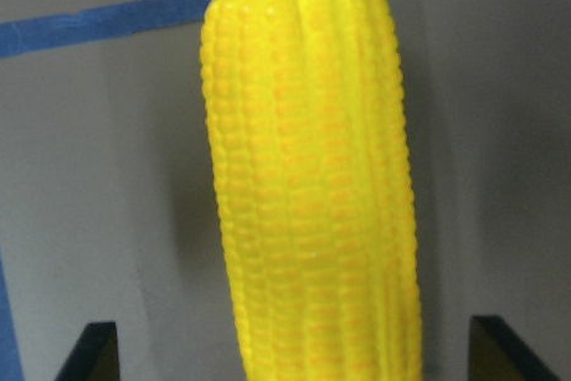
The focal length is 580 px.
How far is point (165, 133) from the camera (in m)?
0.17
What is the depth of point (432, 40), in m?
0.17
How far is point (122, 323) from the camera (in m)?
0.18
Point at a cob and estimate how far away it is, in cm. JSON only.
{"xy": [301, 73], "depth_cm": 13.3}
